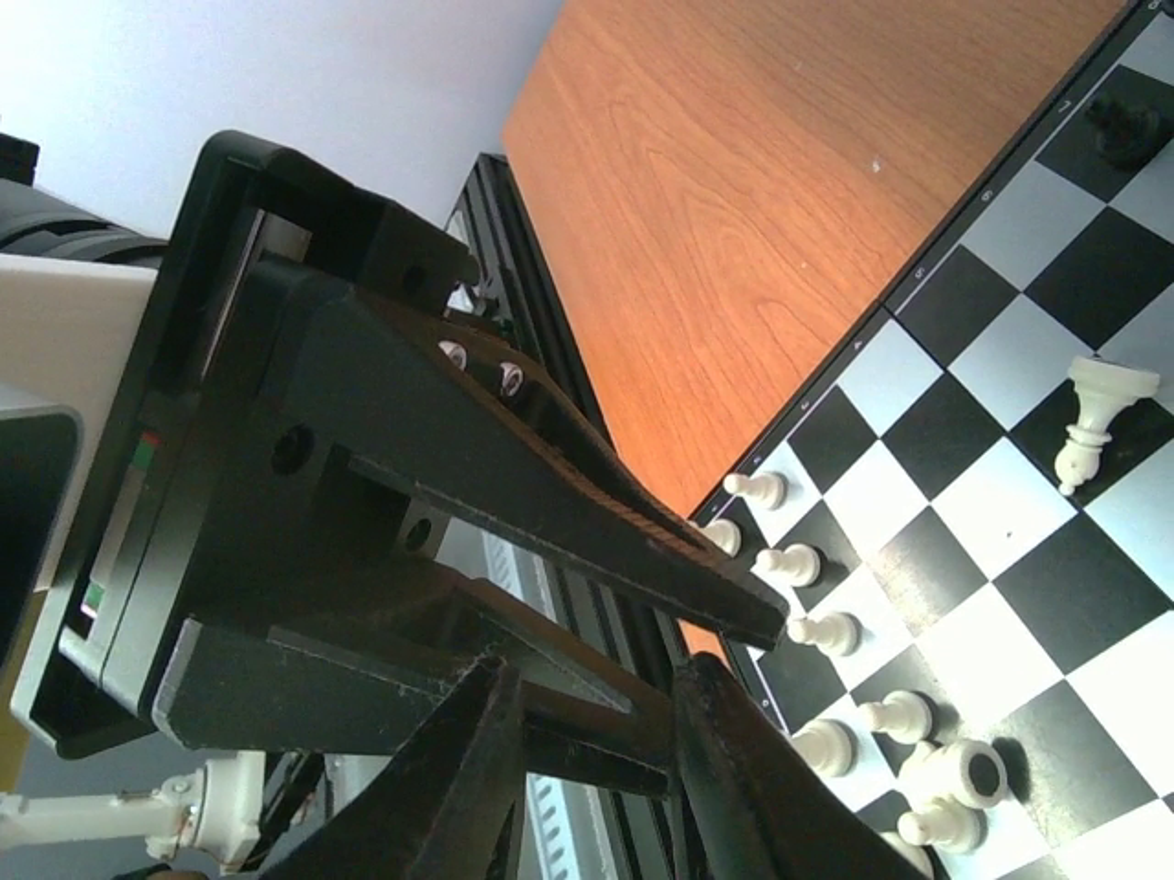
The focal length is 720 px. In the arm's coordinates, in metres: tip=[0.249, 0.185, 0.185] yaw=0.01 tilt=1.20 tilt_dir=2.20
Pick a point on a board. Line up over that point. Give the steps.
Board: at (1013, 600)
Where the gripper would land: (1136, 724)
Offset right in the image ~ -0.023 m
Offset up in the image ~ 0.034 m
Image right, in the arm's axes = (cos(yaw), sin(yaw)) = (cos(0.01), sin(0.01)) = (1.000, 0.010)
Image up, in the arm's axes = (-sin(yaw), cos(yaw)) = (-0.010, 1.000)
Move = offset right * image right + offset up * image up = -0.023 * (1.000, 0.010) + 0.034 * (-0.010, 1.000) = (-0.023, 0.034) m
Target = tip + move = (0.249, 0.185) + (-0.023, 0.034) = (0.226, 0.219) m
Distance to move = sqrt((-0.023)**2 + 0.034**2) = 0.041 m
Already lined up (within 0.02 m)? 0.041 >= 0.02, so no
